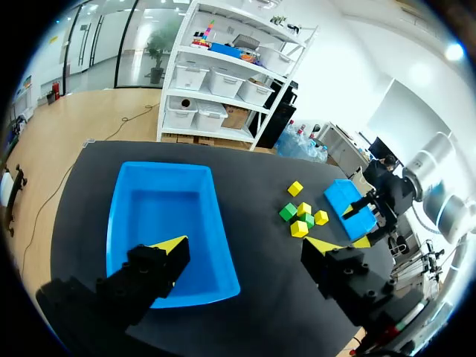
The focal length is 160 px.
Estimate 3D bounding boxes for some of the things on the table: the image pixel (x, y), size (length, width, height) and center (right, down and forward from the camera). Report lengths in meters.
1. yellow cube: [299, 228], [0.036, 0.030, 0.029], [0.145, 0.126, 0.342] m

